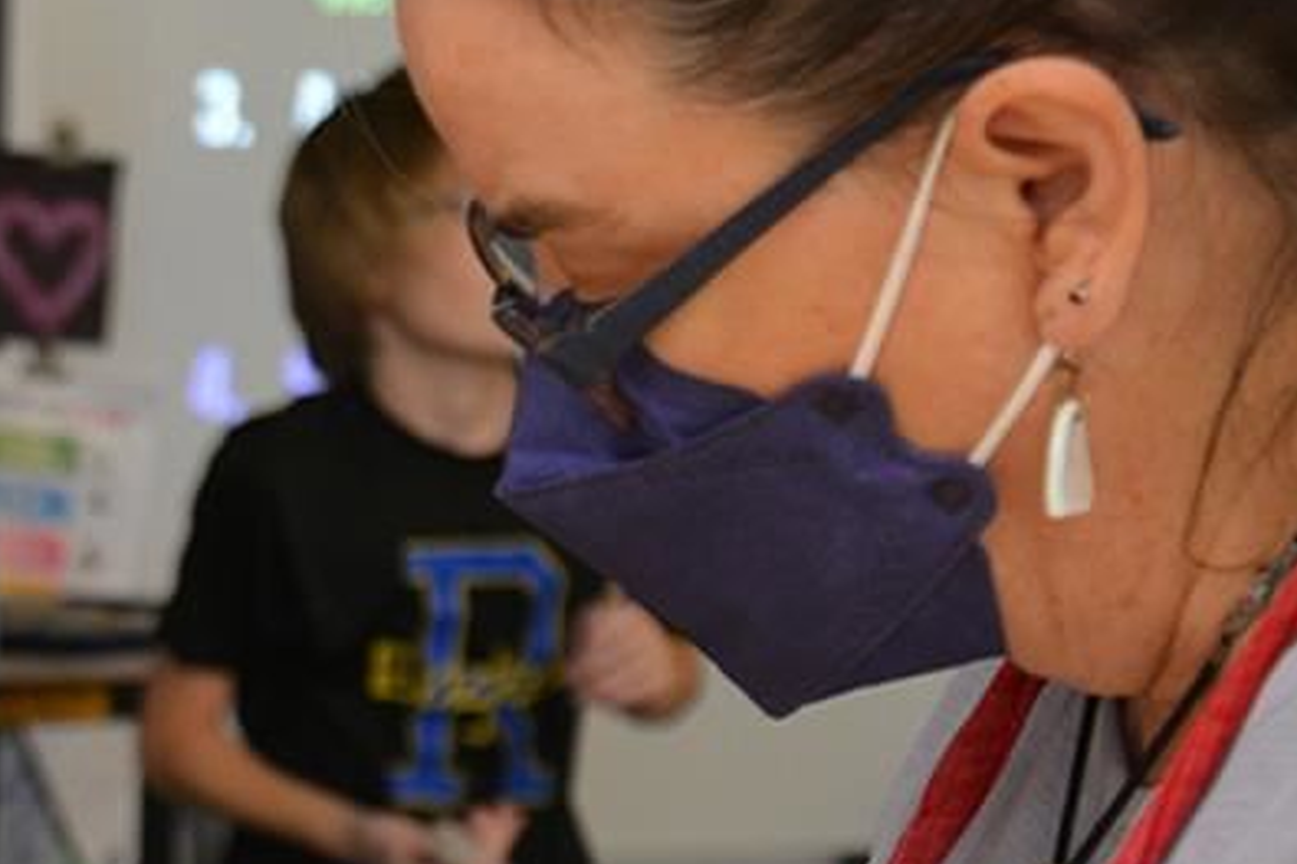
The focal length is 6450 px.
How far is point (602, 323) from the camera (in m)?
1.198
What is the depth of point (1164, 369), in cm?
116.2
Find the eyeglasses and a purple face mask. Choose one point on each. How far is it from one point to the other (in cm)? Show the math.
Eyeglasses: at (678, 284), depth ≈ 117.9 cm
Purple face mask: at (773, 507), depth ≈ 120.7 cm
Offset in the image plane ≈ 4.4 cm
Depth offset = 120.7 − 117.9 = 2.8 cm
Total distance = √(offset in the image plane² + depth offset²) = √(4.4² + 2.8²) = 5.2 cm
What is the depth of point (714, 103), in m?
1.152
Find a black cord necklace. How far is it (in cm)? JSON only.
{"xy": [1196, 691], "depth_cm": 121.1}
